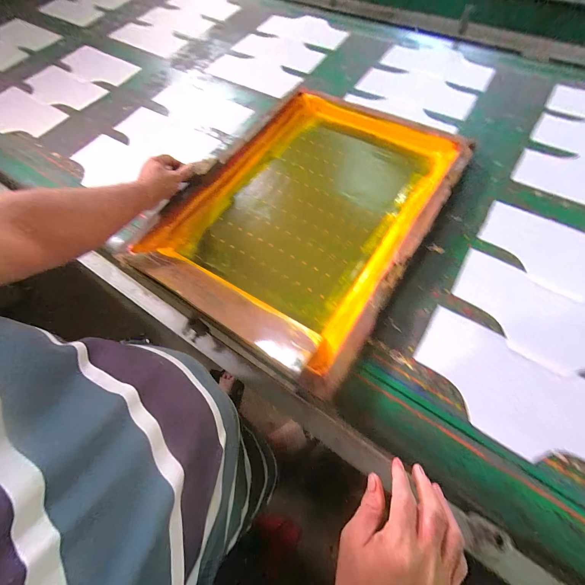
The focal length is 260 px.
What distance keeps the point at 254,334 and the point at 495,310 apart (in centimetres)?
45.4

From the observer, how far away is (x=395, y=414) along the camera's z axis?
44.4cm

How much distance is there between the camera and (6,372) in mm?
202

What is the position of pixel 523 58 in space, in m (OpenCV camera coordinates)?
(0.796, -0.807, 0.906)

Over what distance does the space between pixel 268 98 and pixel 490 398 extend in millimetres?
1003

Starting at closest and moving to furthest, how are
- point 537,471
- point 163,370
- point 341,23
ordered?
point 163,370, point 537,471, point 341,23

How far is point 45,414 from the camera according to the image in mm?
200

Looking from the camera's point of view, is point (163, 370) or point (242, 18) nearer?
point (163, 370)

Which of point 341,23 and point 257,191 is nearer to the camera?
point 257,191

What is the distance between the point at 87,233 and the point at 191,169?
0.302 m

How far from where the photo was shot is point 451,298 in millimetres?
513

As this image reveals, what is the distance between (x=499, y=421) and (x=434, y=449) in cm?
11.6

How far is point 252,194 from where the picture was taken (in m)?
0.670

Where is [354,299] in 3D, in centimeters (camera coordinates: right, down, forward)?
(12.3, 1.3, 52.5)

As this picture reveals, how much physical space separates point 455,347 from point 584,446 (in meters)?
0.217

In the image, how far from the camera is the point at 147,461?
0.225m

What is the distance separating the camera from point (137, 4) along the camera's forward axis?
1.430 meters

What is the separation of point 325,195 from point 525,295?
1.543 feet

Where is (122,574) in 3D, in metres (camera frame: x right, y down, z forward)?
(-0.112, 0.187, 0.174)

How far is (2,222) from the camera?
0.305m

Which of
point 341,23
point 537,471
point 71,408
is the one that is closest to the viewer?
point 71,408

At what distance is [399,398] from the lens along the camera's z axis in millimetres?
450

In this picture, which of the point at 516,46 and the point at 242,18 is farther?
the point at 242,18
